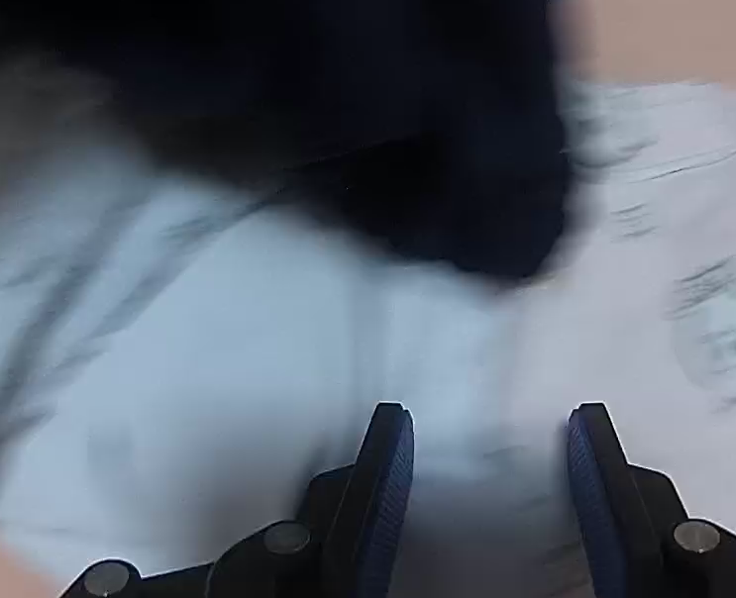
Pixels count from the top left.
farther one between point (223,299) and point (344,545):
point (223,299)
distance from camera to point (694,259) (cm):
15
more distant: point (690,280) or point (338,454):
point (690,280)
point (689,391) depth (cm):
14
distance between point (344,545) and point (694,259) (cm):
13
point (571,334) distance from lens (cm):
14
